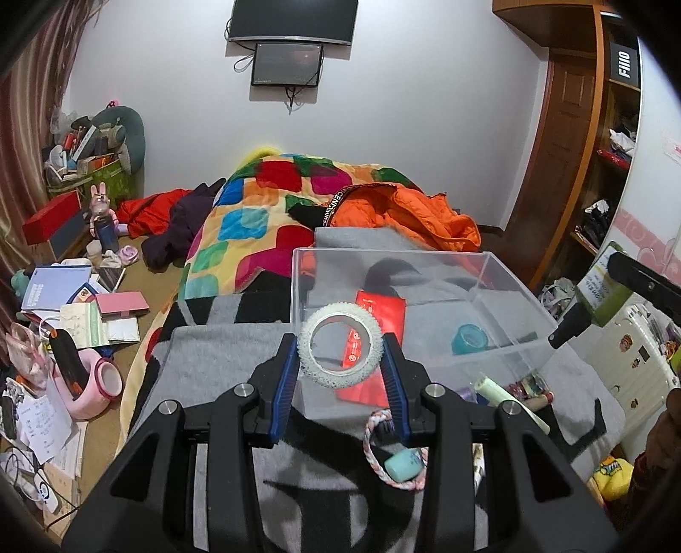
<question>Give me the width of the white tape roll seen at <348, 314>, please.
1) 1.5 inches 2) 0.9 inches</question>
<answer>1</answer>
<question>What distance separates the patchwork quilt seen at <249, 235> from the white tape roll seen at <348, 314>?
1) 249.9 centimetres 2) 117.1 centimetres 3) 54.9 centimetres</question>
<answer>3</answer>
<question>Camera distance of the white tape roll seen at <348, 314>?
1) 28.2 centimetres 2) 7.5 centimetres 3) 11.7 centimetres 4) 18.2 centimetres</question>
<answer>3</answer>
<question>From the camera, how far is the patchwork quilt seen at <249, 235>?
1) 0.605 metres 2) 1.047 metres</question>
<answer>1</answer>
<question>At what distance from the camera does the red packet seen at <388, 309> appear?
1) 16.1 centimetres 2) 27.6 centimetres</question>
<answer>2</answer>
